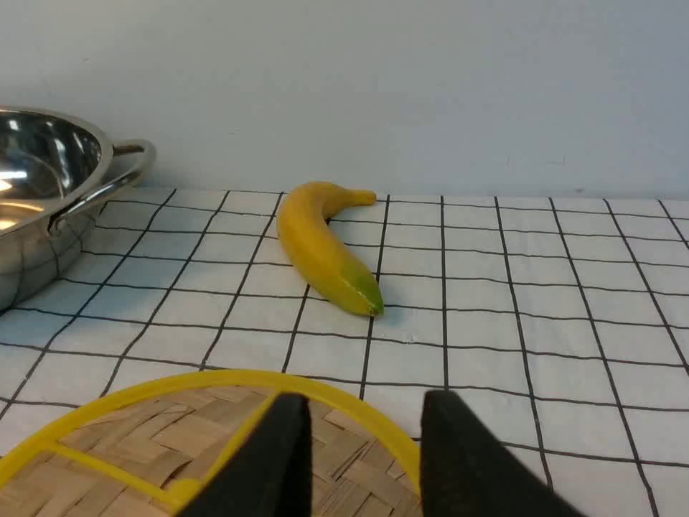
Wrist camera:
### The surface at (x=69, y=259) is how far from the camera? Use a full sentence.
The image puts the surface at (x=69, y=259) at a depth of 459 mm.

### Need depth of the surface at (x=26, y=414) from the camera. Use a full sentence.
The range from the camera to the surface at (x=26, y=414) is 349 mm.

### I want to know how far the surface at (x=3, y=334) is from the camera. Use a full sentence.
The distance from the camera to the surface at (x=3, y=334) is 406 mm.

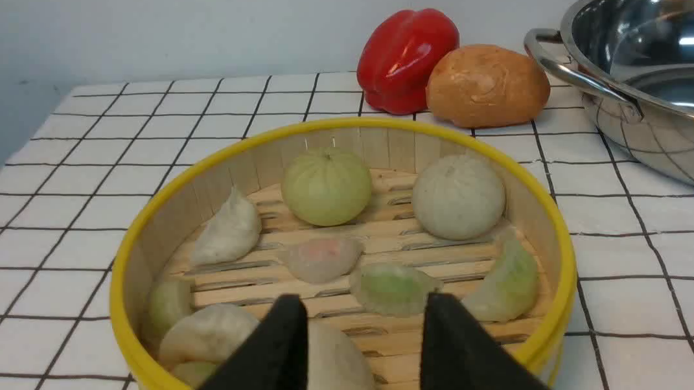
### The surface at (x=655, y=41) is how far from the camera? Use a full sentence.
The image puts the surface at (x=655, y=41) at a depth of 462 mm.

### Need depth of the surface at (x=461, y=322) from the camera. Use a full sentence.
The range from the camera to the surface at (x=461, y=322) is 100 mm.

### I want to know how far the surface at (x=638, y=201) is from the camera. Use a full sentence.
The distance from the camera to the surface at (x=638, y=201) is 357 mm.

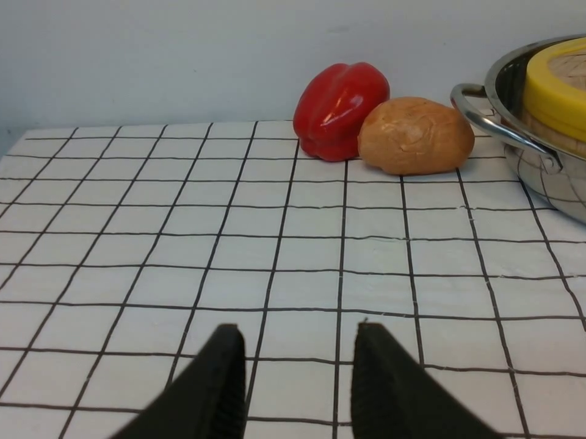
### The surface at (x=383, y=83) is how far from the camera? Use a full sentence.
The image puts the surface at (x=383, y=83) at a depth of 459 mm.

### Need depth of the surface at (x=171, y=214) from the camera. Use a full sentence.
The range from the camera to the surface at (x=171, y=214) is 417 mm.

### I want to know how far the surface at (x=86, y=19) is from the camera. Use a full sentence.
The distance from the camera to the surface at (x=86, y=19) is 492 mm.

